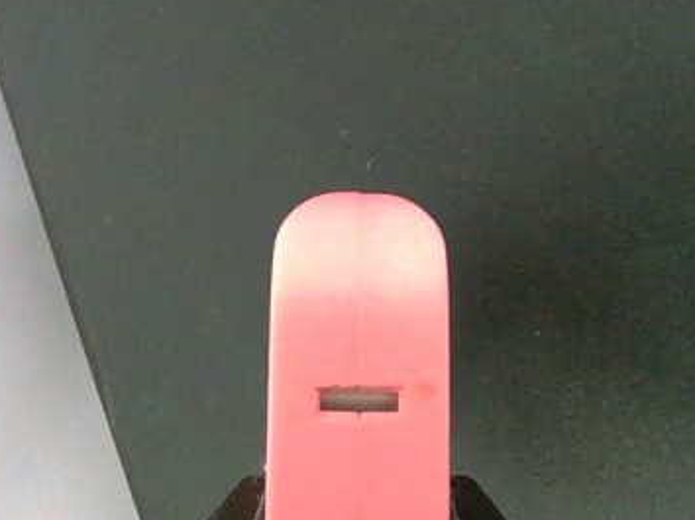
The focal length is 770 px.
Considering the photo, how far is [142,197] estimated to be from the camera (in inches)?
7.51

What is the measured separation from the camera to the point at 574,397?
0.407 ft

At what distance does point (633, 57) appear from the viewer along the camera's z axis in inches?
4.31

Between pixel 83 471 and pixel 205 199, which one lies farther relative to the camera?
pixel 83 471

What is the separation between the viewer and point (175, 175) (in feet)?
0.593

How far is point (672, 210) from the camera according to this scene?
0.110 metres

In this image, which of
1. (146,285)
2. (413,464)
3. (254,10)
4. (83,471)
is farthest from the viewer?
(83,471)

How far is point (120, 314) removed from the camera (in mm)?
206

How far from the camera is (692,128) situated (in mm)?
106

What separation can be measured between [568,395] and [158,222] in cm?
10.8

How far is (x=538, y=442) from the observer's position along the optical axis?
0.130 meters

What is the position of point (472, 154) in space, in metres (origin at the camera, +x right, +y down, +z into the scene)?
(0.021, -0.018, 0.129)

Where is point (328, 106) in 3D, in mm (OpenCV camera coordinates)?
(-4, -29, 147)

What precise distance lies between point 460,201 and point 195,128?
0.233 feet

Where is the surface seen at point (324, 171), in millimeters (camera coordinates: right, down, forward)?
(-4, -17, 151)

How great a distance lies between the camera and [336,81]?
0.477ft

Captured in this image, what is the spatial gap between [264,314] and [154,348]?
4.4cm

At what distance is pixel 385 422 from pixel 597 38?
0.069 m

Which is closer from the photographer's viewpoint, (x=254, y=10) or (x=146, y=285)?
(x=254, y=10)

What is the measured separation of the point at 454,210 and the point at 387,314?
61 mm

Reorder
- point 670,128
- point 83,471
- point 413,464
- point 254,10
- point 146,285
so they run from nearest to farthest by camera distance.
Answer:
point 413,464, point 670,128, point 254,10, point 146,285, point 83,471

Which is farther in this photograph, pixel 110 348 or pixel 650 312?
pixel 110 348

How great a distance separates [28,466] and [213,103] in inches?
5.19
